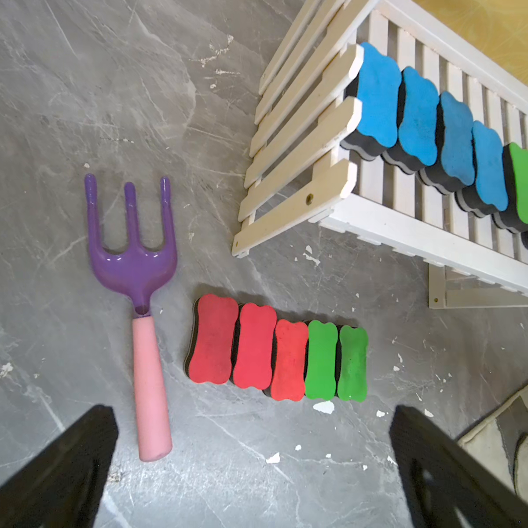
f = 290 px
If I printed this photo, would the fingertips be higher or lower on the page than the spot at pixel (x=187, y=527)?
higher

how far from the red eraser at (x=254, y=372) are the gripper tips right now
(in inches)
7.2 inches

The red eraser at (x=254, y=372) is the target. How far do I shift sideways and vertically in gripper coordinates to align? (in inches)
0.2 inches to the right / 4.9 inches down

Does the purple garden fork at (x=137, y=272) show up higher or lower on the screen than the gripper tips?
higher

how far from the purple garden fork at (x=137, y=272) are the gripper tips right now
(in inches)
7.6 inches

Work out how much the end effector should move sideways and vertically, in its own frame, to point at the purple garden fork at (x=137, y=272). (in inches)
3.8 inches to the left / 1.5 inches down

